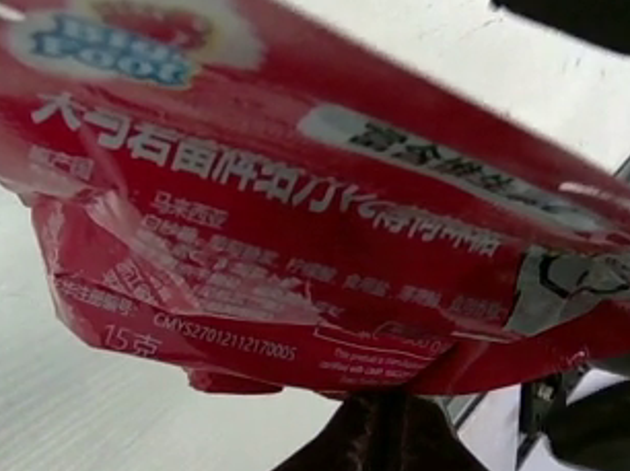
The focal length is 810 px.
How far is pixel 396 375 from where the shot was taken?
117 mm

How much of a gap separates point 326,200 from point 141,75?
0.024 metres

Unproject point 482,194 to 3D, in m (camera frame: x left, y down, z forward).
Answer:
(-0.020, -0.005, 0.093)

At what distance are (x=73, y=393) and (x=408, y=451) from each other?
0.145 meters

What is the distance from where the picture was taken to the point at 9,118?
0.094m

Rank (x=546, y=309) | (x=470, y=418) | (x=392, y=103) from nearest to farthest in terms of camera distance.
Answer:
1. (x=392, y=103)
2. (x=546, y=309)
3. (x=470, y=418)

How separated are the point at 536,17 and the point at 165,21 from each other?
5.2cm

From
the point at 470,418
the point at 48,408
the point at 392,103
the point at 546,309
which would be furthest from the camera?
the point at 470,418

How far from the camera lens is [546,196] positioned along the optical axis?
3.58 inches

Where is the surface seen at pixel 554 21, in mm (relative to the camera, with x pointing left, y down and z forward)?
(-33, -29, 110)

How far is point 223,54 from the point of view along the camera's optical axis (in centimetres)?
8.5

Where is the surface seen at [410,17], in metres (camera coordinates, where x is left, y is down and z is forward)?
(-0.038, -0.085, 0.323)

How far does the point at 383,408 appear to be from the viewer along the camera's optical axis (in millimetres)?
118

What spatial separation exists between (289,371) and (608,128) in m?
0.488

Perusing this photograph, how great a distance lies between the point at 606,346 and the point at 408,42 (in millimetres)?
235

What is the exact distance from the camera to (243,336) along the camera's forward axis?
115 mm

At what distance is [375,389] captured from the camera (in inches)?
4.86

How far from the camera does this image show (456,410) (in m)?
0.423

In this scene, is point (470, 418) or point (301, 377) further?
point (470, 418)

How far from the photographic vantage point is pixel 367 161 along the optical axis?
9.1 centimetres

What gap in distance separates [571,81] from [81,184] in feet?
1.397

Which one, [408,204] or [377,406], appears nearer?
[408,204]

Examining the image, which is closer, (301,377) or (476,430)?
(301,377)
